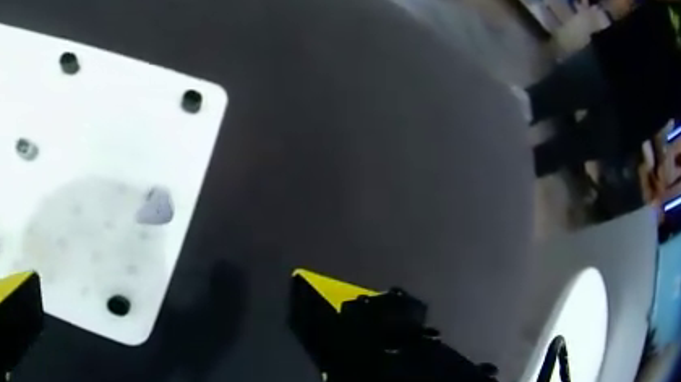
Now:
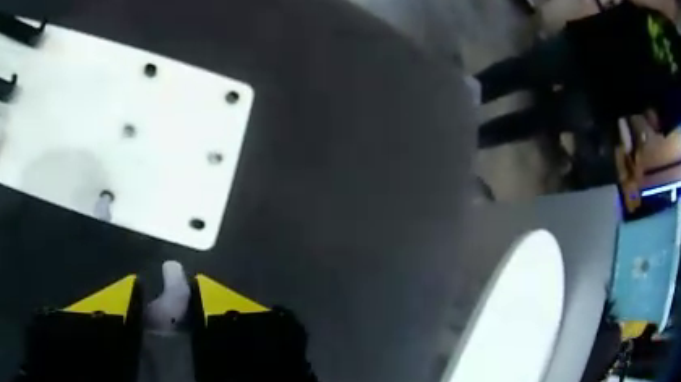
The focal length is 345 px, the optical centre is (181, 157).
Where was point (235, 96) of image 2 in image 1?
[197, 98]
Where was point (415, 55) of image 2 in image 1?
[453, 56]
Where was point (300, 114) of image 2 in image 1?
[301, 128]
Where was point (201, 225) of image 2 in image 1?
[125, 308]
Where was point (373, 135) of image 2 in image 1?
[411, 160]
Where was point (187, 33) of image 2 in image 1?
[133, 17]
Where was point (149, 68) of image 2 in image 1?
[67, 60]
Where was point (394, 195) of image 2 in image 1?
[443, 247]
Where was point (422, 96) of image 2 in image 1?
[468, 107]
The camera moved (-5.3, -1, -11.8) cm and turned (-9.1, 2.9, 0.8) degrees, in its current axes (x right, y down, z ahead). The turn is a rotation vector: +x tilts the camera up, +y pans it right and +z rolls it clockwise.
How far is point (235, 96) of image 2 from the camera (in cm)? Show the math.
In image 1: (197, 98)
Lens distortion: small
Without the rotation = (197, 98) rotated by (9.1, -2.9, -0.8) degrees = (179, 39)
Shift in y = 39 − 96 = -57 px
Pixels from centre = 39 − 157 = -118 px
Depth = (focal length × move down − pixels from centre × move ahead) / shift = (345 × (-1) − (-118) × (-11.8)) / (-57) = (-345 − 1392.4) / (-57) = -1737.4 / (-57) = 30.5 cm
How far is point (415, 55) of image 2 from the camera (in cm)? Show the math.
In image 1: (453, 56)
Lens distortion: too large to triangulate
Depth ≈ 36.9 cm
